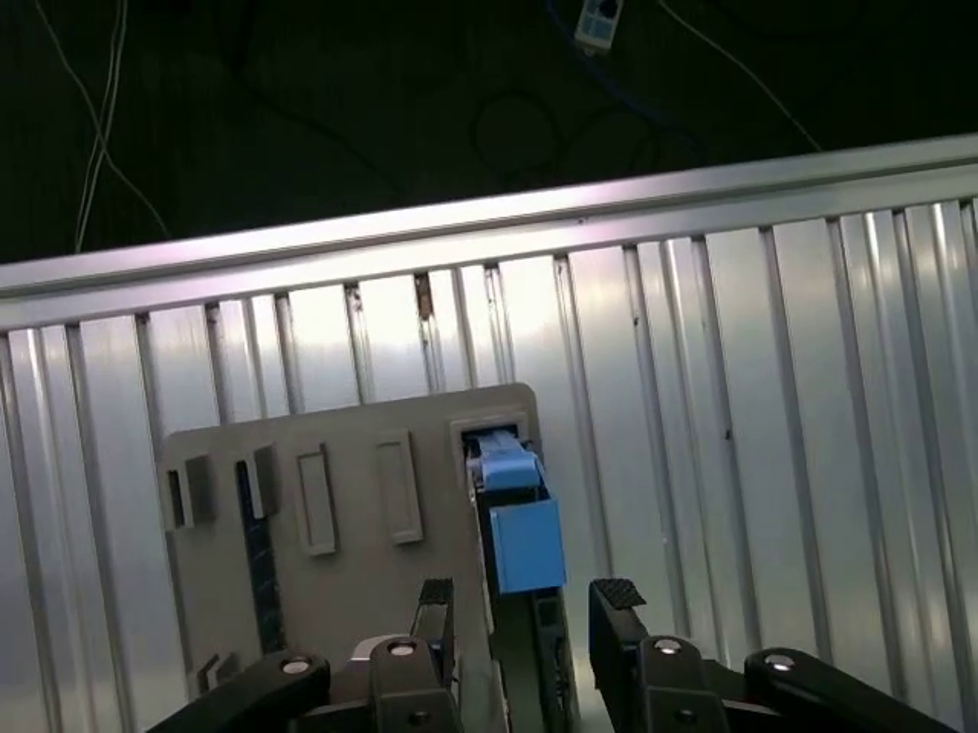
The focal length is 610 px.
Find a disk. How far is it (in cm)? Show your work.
Pixel: (512, 527)
Endpoints: (523, 504), (533, 592)
Size in the image = √((533 - 523)² + (592 - 504)²) = 89 px
True size ≈ 2.7 cm
Depth = focal length × true size / size in the image = 610 × 2.7 / 89 = 18.5 cm
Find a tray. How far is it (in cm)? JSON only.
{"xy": [338, 460], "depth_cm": 33.2}
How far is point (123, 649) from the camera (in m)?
0.339
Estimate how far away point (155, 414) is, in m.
0.343
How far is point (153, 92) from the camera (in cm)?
118.1
